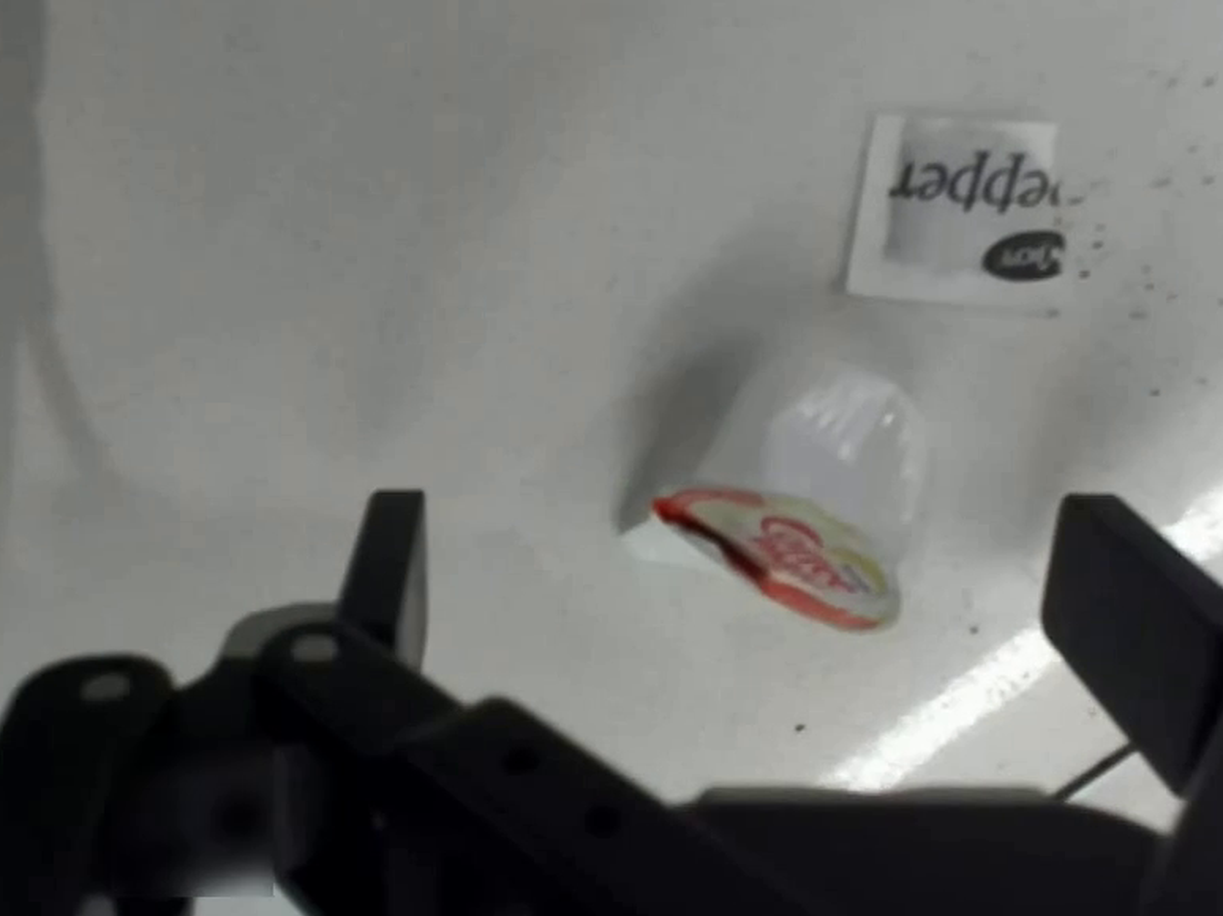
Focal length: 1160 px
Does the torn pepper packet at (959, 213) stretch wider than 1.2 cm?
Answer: yes
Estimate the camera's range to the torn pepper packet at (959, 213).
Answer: about 16.2 cm
